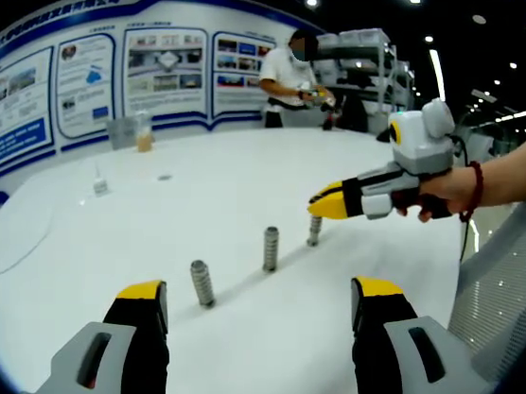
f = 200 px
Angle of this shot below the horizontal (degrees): 27
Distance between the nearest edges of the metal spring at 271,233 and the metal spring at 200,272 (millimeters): 67
